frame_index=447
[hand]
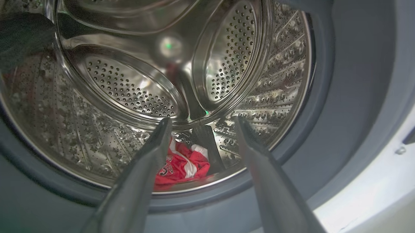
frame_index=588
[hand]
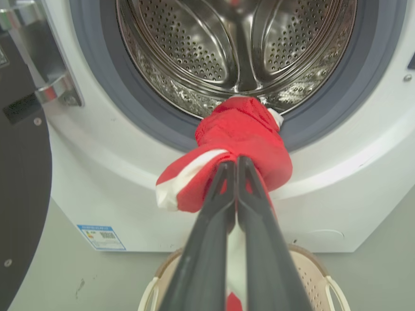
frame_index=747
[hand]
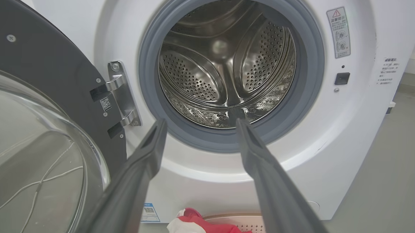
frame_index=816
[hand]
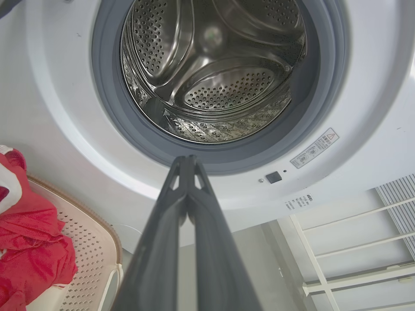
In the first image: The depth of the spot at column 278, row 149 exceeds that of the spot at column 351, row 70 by 105 millimetres.
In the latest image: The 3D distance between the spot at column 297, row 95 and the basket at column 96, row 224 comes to 456 millimetres.
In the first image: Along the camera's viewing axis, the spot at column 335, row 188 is 155 millimetres out.
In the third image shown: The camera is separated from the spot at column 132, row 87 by 350 millimetres.
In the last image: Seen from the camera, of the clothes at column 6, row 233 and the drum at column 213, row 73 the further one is the drum.
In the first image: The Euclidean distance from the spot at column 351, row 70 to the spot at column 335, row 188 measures 115 millimetres.
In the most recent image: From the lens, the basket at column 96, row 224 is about 431 millimetres away.
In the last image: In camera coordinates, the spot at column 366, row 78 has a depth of 286 millimetres.
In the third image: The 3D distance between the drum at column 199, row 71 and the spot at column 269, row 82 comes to 295 millimetres.
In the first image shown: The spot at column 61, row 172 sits 181 millimetres from the camera.
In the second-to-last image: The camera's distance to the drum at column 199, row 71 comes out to 730 millimetres.
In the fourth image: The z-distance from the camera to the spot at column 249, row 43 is 619 millimetres.
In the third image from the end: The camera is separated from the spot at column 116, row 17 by 280 millimetres.
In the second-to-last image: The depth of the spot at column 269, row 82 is 735 millimetres.
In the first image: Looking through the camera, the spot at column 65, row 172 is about 186 millimetres away.
